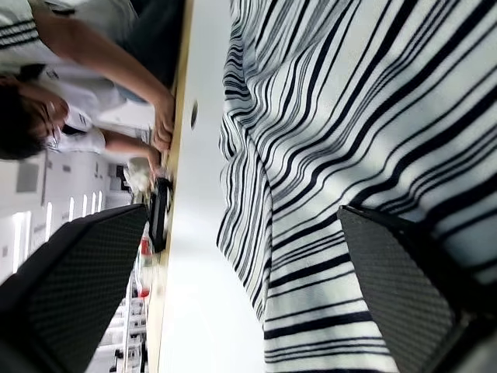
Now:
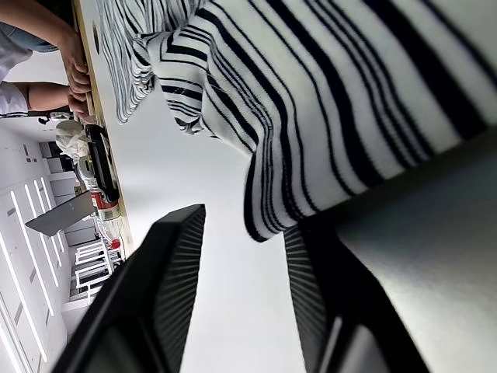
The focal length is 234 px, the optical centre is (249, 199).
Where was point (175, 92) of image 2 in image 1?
moved
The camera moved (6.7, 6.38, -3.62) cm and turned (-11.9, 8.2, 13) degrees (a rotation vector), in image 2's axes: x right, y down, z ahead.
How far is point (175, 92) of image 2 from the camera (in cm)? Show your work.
Same point in image 1: it moved, so can't triangulate
Depth ≈ 12.0 cm
